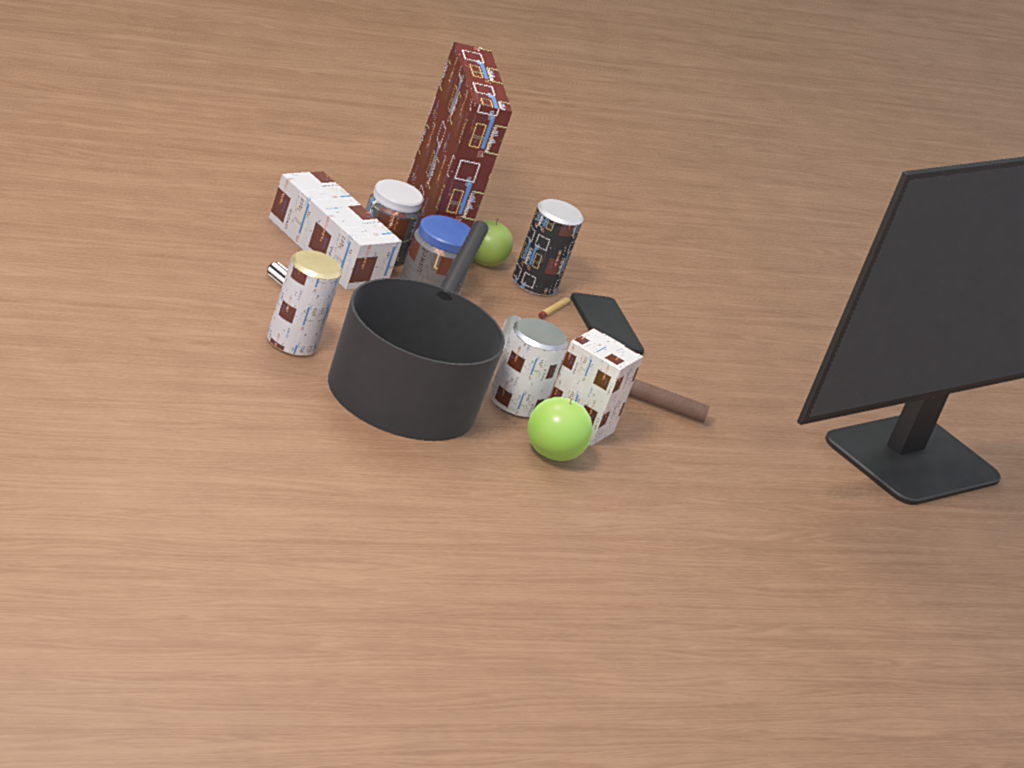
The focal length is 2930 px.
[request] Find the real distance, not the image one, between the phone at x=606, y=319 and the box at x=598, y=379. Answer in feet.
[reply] Around 1.1 feet.
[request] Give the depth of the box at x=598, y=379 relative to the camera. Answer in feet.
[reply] Around 12.1 feet.
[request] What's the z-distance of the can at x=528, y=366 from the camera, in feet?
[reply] Around 12.1 feet.
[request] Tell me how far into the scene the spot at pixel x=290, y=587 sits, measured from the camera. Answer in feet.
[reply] Around 10.6 feet.
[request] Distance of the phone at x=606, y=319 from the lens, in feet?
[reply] Around 13.2 feet.
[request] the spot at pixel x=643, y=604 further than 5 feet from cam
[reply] Yes.
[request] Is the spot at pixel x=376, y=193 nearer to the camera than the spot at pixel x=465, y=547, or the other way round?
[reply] The spot at pixel x=465, y=547.
